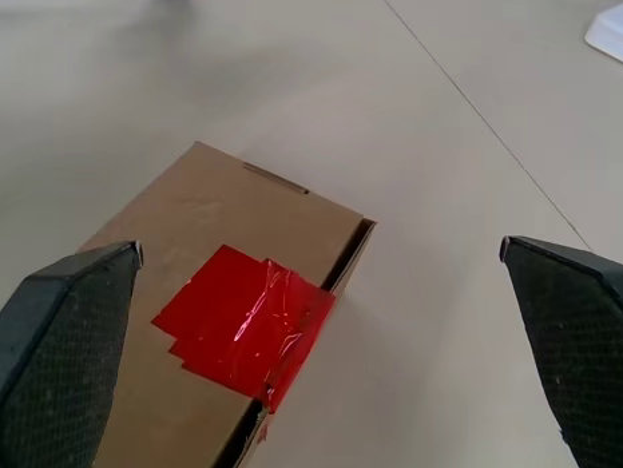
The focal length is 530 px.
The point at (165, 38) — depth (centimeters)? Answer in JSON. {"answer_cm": 42.0}
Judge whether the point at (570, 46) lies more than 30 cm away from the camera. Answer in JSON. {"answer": true}
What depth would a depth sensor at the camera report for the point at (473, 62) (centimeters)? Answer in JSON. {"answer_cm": 46.2}
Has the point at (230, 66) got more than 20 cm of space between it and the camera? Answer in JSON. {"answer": true}
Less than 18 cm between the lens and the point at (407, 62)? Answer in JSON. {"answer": false}
